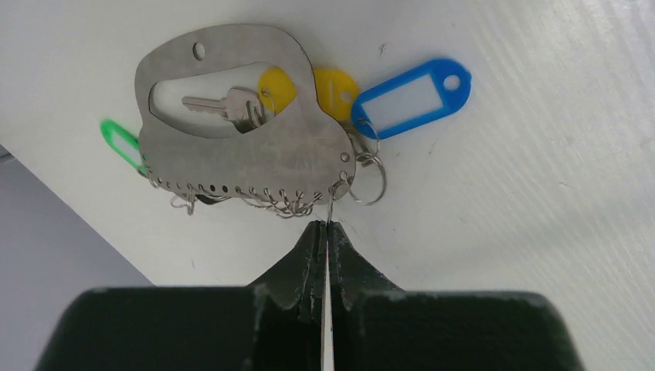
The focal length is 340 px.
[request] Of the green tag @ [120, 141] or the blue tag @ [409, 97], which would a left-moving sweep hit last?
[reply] the green tag
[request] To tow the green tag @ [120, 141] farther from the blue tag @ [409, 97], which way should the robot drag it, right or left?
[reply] left
